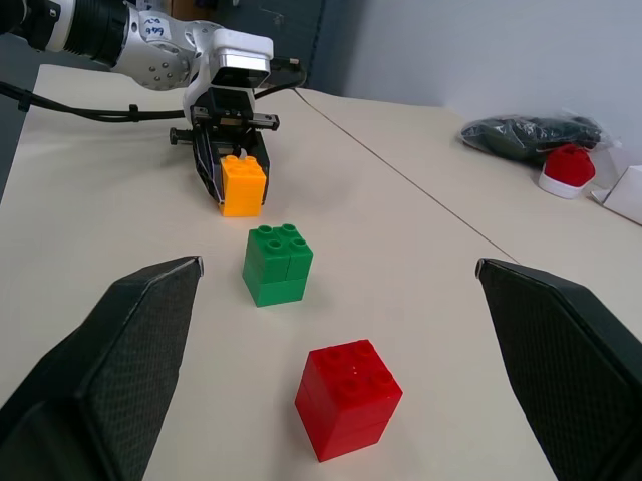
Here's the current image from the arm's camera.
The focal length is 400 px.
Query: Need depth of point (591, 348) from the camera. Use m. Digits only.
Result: 0.062
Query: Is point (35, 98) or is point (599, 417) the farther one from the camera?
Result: point (35, 98)
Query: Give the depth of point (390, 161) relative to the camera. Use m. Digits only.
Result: 0.528
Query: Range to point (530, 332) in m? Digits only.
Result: 0.078
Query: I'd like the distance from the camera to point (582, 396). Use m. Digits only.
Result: 0.064
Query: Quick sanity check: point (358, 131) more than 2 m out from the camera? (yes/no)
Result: no
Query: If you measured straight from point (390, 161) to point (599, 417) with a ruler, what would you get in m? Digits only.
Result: 0.489
